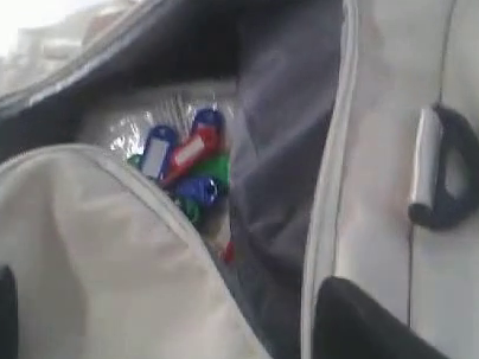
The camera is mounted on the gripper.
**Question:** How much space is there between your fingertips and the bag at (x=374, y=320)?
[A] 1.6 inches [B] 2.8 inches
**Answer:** [A]

